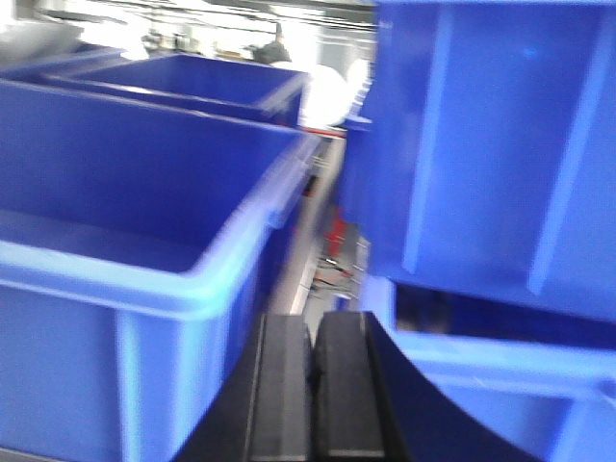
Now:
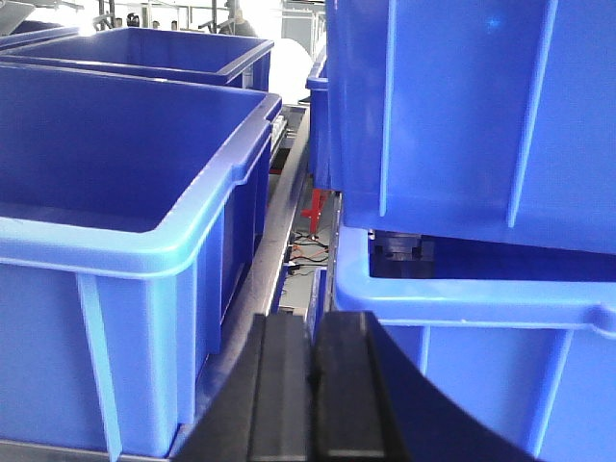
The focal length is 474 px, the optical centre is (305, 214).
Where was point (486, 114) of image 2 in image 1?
[513, 181]
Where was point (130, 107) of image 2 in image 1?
[172, 138]
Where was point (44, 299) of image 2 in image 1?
[82, 329]
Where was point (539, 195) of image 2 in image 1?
[563, 263]
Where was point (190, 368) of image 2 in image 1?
hidden
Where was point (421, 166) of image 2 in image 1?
[447, 225]
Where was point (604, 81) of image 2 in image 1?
out of view
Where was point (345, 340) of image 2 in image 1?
on the gripper
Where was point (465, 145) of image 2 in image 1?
[491, 209]
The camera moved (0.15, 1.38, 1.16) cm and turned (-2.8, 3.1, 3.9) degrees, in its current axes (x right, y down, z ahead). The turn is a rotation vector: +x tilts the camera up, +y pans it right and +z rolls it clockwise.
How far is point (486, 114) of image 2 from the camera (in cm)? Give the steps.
In image 1: (513, 181)
Lens distortion: small
Corrected for the turn = (513, 181) rotated by (2.8, -3.1, -3.9) degrees = (481, 146)
Disparity in y = 146 − 114 = 32 px
Pixels from centre = 146 − 214 = -68 px
Depth = (focal length × move down − pixels from centre × move ahead) ÷ disparity = (474 × 1.38 − (-68) × 1.16) ÷ 32 = (654.12 − (-78.88)) ÷ 32 = 733 ÷ 32 = 22.9 cm
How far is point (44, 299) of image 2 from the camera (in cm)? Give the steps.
In image 1: (82, 329)
Lens distortion: small
Corrected for the turn = (82, 329) rotated by (2.8, -3.1, -3.9) degrees = (60, 323)
Disparity in y = 323 − 299 = 24 px
Pixels from centre = 323 − 214 = 109 px
Depth = (focal length × move down − pixels from centre × move ahead) ÷ disparity = (474 × 1.38 − 109 × 1.16) ÷ 24 = (654.12 − 126.44) ÷ 24 = 527.68 ÷ 24 = 22.0 cm
